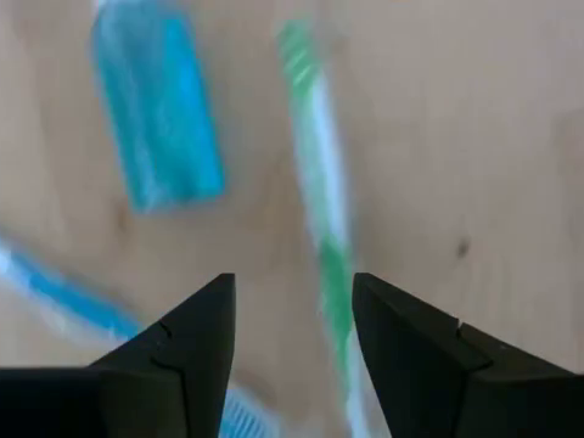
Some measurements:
Prompt: Tell me if the tool tip is pointed at the green toothbrush seen at [321, 219] with no more than 3 cm of miss. Return a boolean.
Response: True

Prompt: Give the distance from the end effector fingertips to the teal toothpaste tube seen at [158, 108].
Response: About 7.8 cm.

Prompt: distance from camera to the green toothbrush seen at [321, 219]?
Response: About 15.0 cm.

